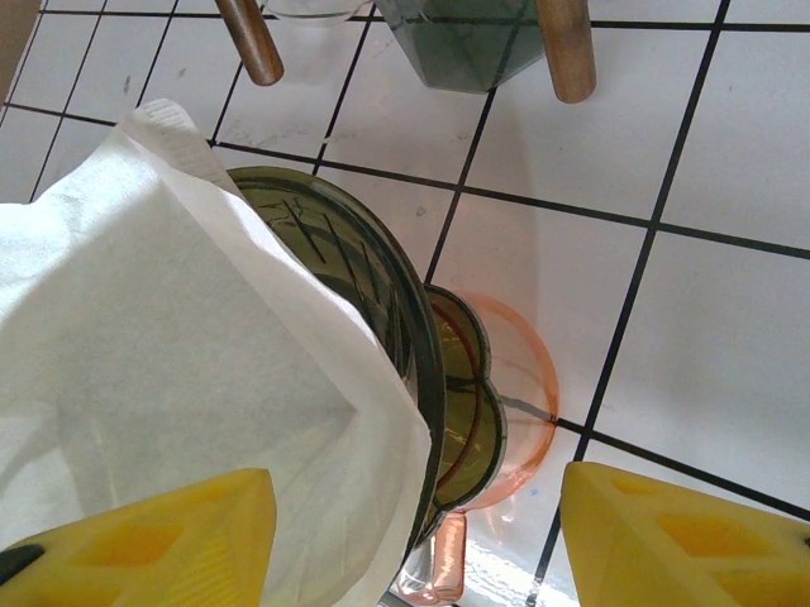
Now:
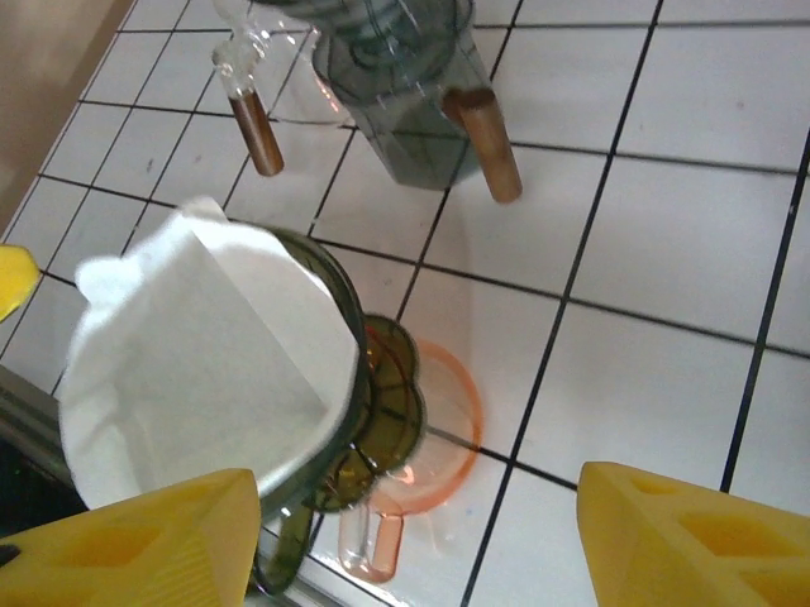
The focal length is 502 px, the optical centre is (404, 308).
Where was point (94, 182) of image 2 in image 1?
[66, 109]
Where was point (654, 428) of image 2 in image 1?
[781, 390]
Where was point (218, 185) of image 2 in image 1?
[207, 103]
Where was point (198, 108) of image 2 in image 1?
[177, 8]
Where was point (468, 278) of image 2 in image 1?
[525, 204]
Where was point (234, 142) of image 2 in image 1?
[223, 49]
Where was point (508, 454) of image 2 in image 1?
[583, 424]
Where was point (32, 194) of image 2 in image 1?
[1, 126]
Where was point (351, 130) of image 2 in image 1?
[364, 23]
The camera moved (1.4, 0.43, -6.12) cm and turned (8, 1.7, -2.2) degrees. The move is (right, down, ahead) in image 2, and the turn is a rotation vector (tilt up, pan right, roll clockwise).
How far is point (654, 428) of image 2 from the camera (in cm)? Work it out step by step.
Match in image 1: (781, 390)
Lens distortion: small
Corrected for the turn = (781, 390) rotated by (-8, -1.7, 2.2) degrees = (766, 476)
Disparity in x = 766 − 654 = 112 px
Pixels from centre = 766 − 404 = 362 px
Depth = (focal length × move right − pixels from centre × move ahead) / disparity = (502 × 1.4 − 362 × (-6.12)) / 112 = (702.8 − (-2215.44)) / 112 = 2918.24 / 112 = 26.1 cm
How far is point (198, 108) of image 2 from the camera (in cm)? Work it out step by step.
Match in image 1: (177, 8)
Lens distortion: small
Corrected for the turn = (177, 8) rotated by (-8, -1.7, 2.2) degrees = (185, 85)
Disparity in y = 85 − 108 = -23 px
Pixels from centre = 85 − 308 = -223 px
Depth = (focal length × move down − pixels from centre × move ahead) / disparity = (502 × 0.43 − (-223) × (-6.12)) / (-23) = (215.86 − 1364.76) / (-23) = -1148.9 / (-23) = 50.0 cm
